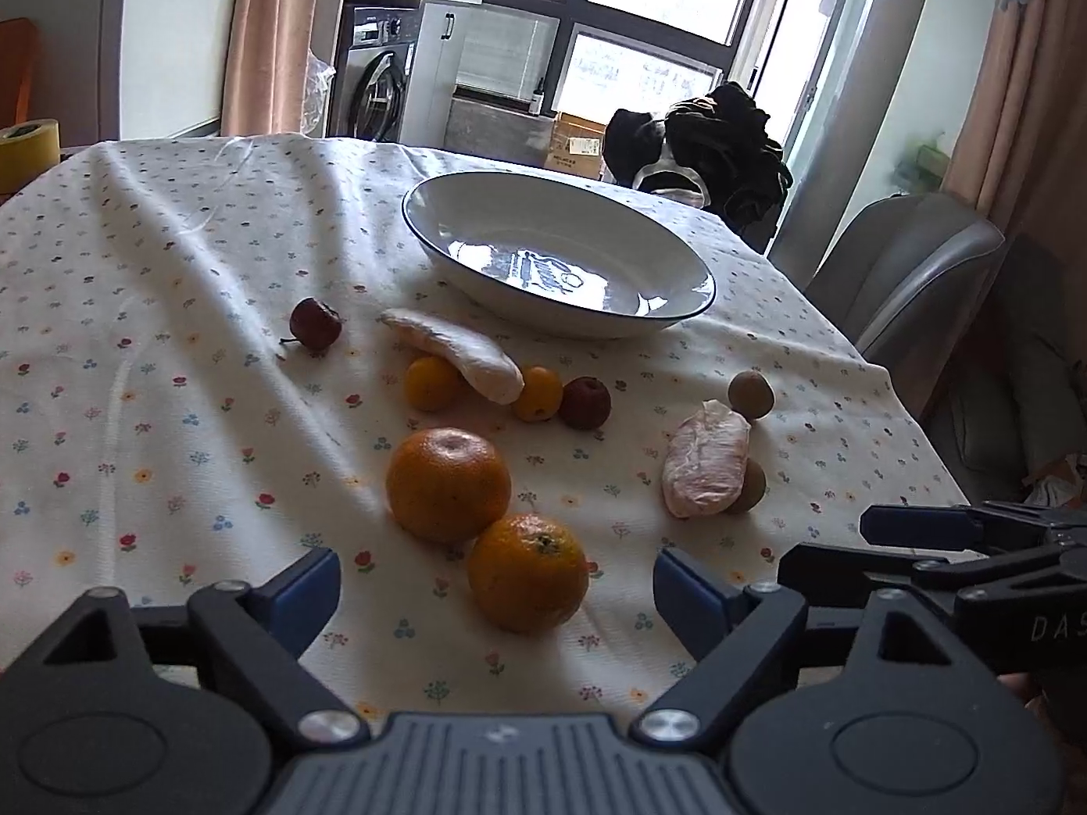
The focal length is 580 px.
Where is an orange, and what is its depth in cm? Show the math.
Position in the image: (448, 480)
Opposite edges: (390, 505), (505, 462)
Span in the image = √((505 − 390)² + (505 − 462)²) = 123 px
Physical span ≈ 4.2 cm
Depth = focal length × physical span ÷ span in the image = 580 × 4.2 ÷ 123 = 19.8 cm
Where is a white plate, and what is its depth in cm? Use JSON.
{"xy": [552, 255], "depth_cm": 40.7}
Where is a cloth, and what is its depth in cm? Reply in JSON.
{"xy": [100, 409], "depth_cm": 21.2}
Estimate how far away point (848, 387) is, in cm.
37.9
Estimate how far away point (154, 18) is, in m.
0.711
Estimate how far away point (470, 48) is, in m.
2.521
